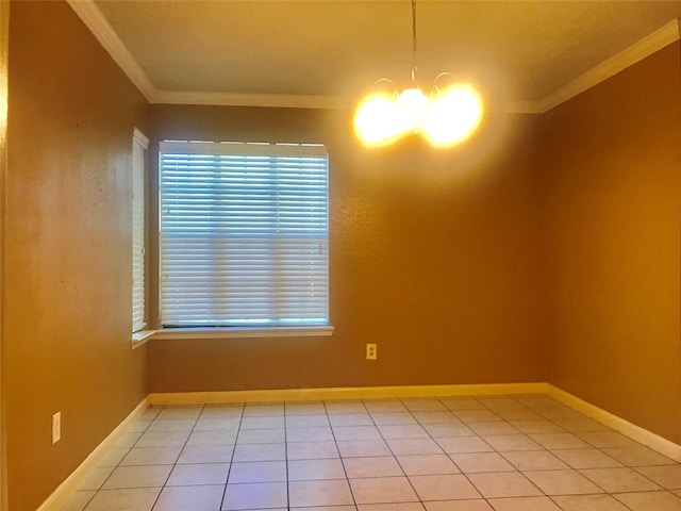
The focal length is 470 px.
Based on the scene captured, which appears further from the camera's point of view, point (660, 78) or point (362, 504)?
point (660, 78)

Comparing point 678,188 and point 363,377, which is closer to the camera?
point 678,188

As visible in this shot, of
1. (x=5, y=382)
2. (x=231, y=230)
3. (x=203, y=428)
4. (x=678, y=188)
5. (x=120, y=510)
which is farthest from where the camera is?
(x=231, y=230)

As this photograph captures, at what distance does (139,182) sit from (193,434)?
1.73 m

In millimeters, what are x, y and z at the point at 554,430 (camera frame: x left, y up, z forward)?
(-1347, -1100, 2979)

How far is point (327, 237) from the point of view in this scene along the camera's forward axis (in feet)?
11.9

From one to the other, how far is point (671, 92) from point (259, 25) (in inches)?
88.1

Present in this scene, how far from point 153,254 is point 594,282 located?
3102 mm

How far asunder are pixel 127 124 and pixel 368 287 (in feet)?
6.57

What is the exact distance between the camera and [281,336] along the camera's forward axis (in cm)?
358

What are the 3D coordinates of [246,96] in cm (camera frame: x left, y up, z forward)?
(70, 118, 352)

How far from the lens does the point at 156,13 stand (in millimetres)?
2367

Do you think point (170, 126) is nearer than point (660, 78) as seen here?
No

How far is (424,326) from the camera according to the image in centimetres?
369

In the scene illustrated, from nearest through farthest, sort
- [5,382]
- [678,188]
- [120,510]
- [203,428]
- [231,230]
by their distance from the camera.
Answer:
1. [5,382]
2. [120,510]
3. [678,188]
4. [203,428]
5. [231,230]

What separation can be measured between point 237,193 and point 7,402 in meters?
2.17

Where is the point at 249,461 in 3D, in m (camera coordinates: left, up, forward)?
(0.48, -1.10, 2.52)

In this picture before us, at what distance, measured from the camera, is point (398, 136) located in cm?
209

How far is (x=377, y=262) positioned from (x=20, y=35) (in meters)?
2.55

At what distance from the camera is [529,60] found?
9.70 ft

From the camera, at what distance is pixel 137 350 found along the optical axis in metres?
3.19

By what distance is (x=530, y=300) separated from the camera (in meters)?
3.79

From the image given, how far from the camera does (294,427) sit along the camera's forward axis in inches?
119
